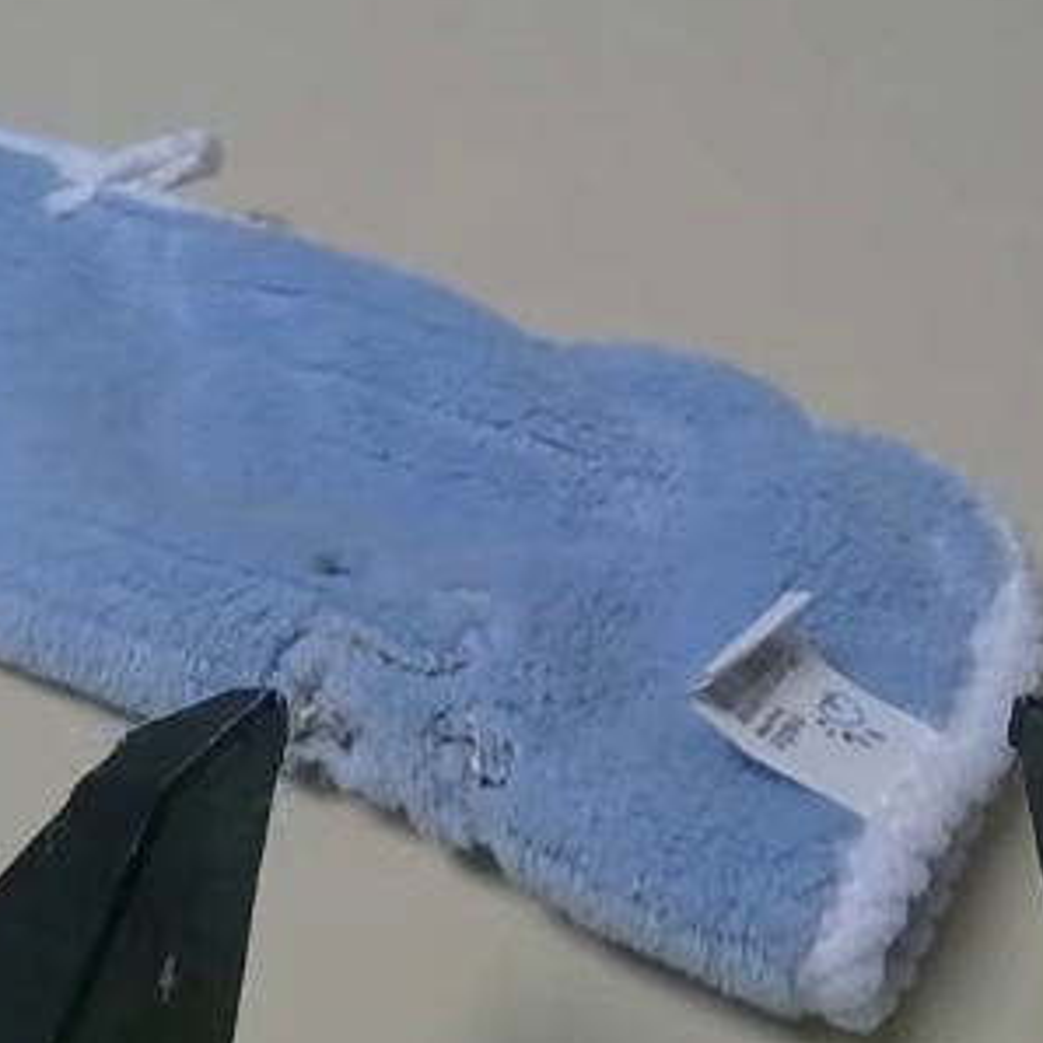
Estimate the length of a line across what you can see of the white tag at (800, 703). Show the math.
Actual span ≈ 3.0 cm
Edge pixels: (739, 635), (882, 793)
Span in pixels = √((882 − 739)² + (793 − 635)²) = 213 px
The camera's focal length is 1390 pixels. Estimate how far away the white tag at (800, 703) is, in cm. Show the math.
Distance = focal length × actual span / span in pixels = 1390 × 3.0 / 213 = 19.6 cm
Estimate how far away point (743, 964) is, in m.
0.17
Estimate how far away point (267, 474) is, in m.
0.24
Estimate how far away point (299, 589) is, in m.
0.23
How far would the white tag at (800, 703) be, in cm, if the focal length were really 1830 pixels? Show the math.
Distance = focal length × actual span / span in pixels = 1830 × 3.0 / 213 = 25.8 cm
